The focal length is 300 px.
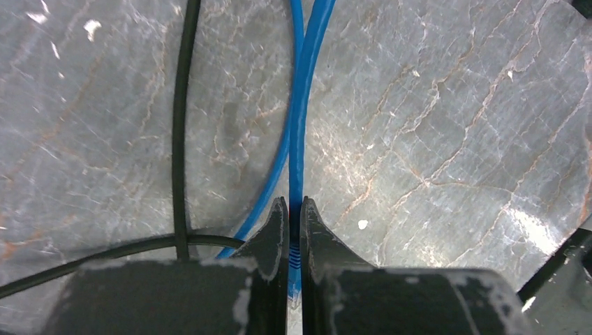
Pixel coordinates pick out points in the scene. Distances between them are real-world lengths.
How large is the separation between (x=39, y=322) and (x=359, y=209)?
210 millimetres

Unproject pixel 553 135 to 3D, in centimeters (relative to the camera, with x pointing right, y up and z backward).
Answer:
(20.3, 2.7, -24.1)

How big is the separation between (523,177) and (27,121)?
339 mm

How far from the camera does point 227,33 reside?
7.04 inches

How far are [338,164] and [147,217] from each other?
0.411ft

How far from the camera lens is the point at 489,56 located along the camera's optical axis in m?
0.219

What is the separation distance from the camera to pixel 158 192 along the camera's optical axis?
0.602 feet

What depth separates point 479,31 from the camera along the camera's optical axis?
0.702ft

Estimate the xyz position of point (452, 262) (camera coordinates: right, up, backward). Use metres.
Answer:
(0.120, -0.074, -0.237)

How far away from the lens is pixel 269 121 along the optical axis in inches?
7.54

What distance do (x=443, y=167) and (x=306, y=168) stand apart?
104 mm

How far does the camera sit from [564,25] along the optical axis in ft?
0.749

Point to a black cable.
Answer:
[181,118]

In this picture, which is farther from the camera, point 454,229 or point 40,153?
point 454,229

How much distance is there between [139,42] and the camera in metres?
0.170

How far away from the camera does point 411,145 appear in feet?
0.706

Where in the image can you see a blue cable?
[301, 118]

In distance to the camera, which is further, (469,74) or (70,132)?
(469,74)
